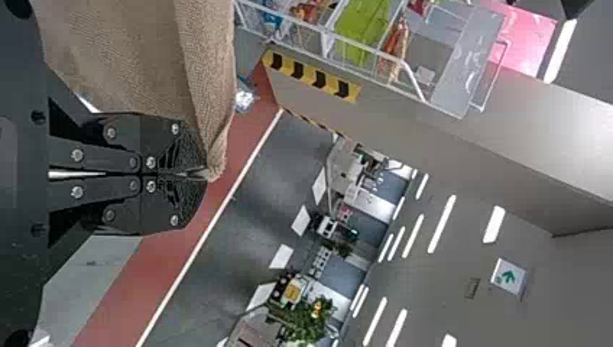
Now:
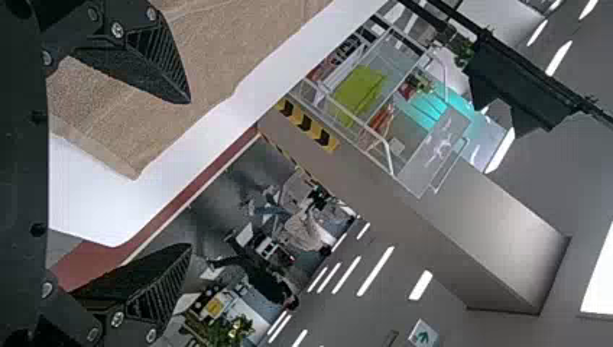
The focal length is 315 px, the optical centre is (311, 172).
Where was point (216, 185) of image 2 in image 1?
[253, 172]
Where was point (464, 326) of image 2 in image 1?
[554, 255]
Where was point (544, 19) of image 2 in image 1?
out of view
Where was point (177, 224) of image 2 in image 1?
[226, 218]
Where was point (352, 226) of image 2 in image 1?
[408, 188]
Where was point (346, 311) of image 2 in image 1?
[420, 271]
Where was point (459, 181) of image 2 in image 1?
[507, 93]
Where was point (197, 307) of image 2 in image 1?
[276, 295]
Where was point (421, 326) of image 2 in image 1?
[503, 265]
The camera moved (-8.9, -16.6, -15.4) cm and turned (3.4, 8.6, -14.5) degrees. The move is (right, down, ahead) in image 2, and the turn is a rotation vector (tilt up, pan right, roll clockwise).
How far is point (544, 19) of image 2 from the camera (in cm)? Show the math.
Same point in image 1: out of view, so can't triangulate
Estimated depth ≈ 927.5 cm
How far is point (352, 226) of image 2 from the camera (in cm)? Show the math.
Same point in image 1: (408, 188)
Lens distortion: small
Corrected for the turn = (408, 188) rotated by (-3.4, -8.6, 14.5) degrees = (350, 223)
Parallax in y = 223 - 226 = -3 px, too small to triangulate
Estimated depth ≈ 1233.0 cm
